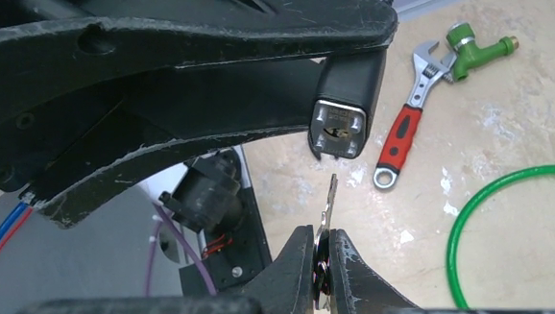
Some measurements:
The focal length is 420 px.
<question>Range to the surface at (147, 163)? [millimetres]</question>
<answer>155mm</answer>
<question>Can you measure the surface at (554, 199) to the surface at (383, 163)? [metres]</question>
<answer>0.225m</answer>
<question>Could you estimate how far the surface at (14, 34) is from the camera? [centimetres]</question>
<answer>9.9cm</answer>
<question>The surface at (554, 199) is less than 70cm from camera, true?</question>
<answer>yes</answer>
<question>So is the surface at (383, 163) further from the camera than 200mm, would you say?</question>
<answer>yes</answer>
